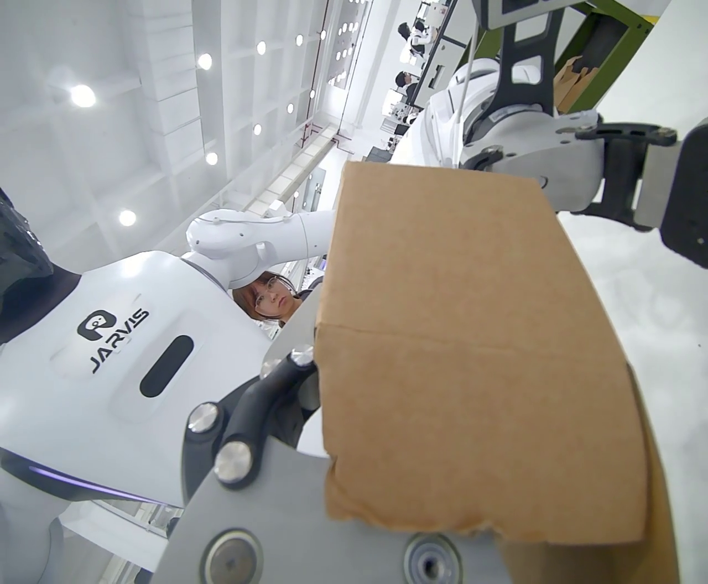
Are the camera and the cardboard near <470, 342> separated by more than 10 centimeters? No
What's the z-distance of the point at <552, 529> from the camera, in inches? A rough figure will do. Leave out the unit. 2
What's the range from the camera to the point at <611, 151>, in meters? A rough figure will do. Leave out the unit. 0.11
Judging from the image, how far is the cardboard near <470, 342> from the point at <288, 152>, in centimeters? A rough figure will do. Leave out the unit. 742
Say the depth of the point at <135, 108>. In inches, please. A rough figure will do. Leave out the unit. 141
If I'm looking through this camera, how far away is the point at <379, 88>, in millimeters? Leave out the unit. 6050
